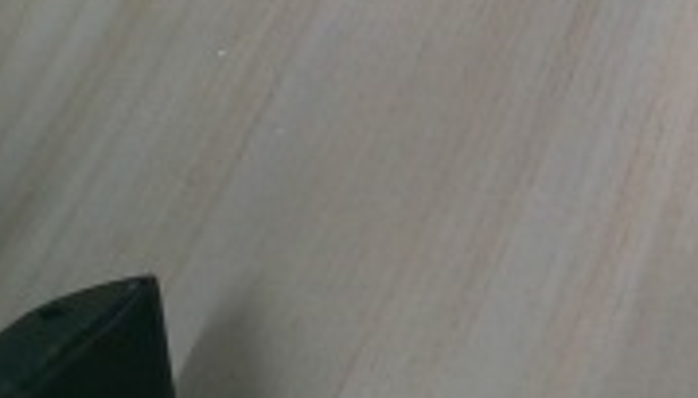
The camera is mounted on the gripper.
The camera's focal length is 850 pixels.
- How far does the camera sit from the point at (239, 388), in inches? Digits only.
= 4.0
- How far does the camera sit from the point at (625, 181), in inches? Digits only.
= 4.3
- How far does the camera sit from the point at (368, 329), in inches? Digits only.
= 4.1
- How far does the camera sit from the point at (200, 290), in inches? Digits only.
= 4.3
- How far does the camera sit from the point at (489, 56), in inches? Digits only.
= 4.8
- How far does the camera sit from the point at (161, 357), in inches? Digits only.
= 3.4
